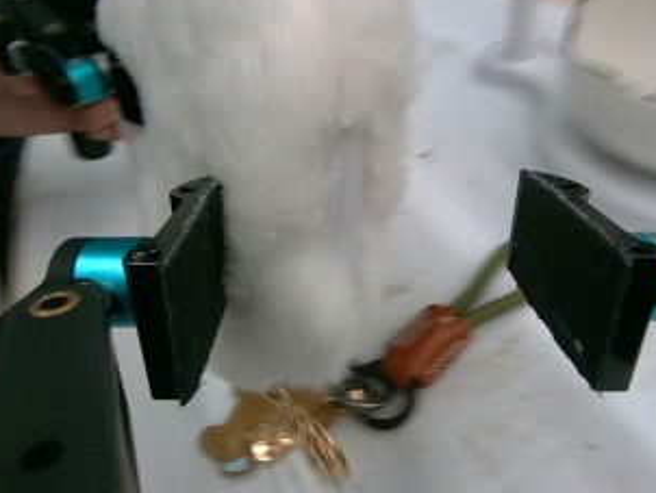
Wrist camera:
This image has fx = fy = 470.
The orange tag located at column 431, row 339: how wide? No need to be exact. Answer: 2 centimeters
